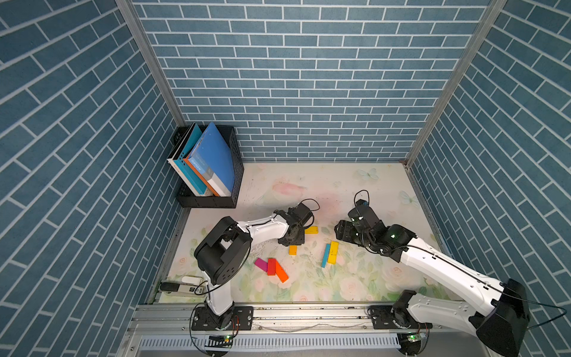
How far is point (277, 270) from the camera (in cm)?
84.8
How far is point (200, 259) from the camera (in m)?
0.50
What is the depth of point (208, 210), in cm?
103.3
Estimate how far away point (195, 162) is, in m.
0.84
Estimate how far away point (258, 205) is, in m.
1.06
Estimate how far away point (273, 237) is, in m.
0.64
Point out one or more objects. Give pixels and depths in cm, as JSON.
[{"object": "teal long block", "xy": [326, 251], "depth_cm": 88.2}, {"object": "red block", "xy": [271, 268], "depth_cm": 84.3}, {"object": "magenta block", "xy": [259, 263], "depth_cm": 87.2}, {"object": "teal book", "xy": [176, 159], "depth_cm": 81.4}, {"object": "blue book", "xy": [213, 153], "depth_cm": 97.9}, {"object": "orange block", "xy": [280, 273], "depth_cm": 85.1}]
